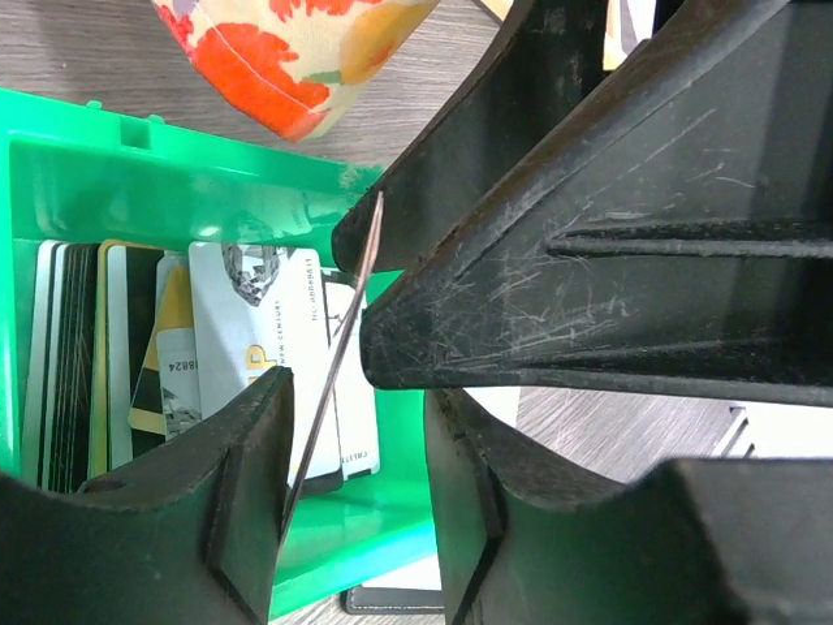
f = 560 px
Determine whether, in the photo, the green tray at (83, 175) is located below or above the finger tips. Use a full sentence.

The green tray at (83, 175) appears above the finger tips in the photo.

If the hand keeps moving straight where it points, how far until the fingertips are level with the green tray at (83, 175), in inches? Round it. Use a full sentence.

Along the gripper's pointing direction, the green tray at (83, 175) lies ahead of the fingertips by 1 in.

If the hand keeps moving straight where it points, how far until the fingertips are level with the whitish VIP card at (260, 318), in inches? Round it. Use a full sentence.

Along the gripper's pointing direction, the whitish VIP card at (260, 318) lies ahead of the fingertips by 2 in.

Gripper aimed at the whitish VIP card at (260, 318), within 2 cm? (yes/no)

No.

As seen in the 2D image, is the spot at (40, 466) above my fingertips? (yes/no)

No.

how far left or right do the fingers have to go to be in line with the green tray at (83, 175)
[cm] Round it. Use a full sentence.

The TCP must translate sideways to align with the green tray at (83, 175), by 6 cm left.

